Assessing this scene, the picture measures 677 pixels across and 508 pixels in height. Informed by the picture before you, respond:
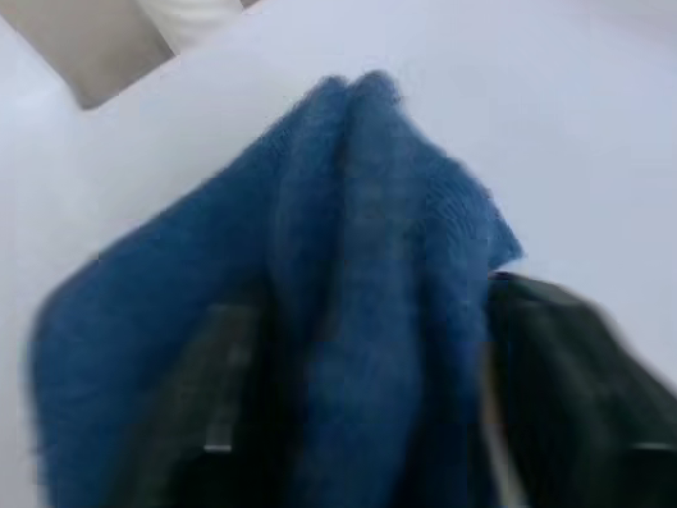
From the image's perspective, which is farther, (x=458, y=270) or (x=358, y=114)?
(x=358, y=114)

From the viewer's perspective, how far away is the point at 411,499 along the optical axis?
6.7 centimetres

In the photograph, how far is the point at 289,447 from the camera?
65 mm

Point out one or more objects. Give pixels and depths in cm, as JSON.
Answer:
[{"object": "blue sock", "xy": [318, 317], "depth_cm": 7.4}]

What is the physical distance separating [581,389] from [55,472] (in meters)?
0.085

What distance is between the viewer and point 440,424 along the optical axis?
2.72 inches

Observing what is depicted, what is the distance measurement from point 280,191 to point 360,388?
3.9 centimetres

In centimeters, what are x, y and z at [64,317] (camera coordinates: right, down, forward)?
(-5.2, 1.2, 9.6)

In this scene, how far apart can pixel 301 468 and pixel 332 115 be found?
0.061 m

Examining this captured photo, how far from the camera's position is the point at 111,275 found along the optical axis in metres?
0.097

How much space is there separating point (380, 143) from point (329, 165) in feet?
0.039

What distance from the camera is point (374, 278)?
0.074 m

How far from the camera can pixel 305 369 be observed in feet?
0.226

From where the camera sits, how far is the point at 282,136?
0.102m

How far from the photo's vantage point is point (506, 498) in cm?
7.2

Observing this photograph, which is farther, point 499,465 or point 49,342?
point 49,342

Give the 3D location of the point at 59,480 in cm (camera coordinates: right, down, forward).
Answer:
(-4.7, 3.8, 8.5)
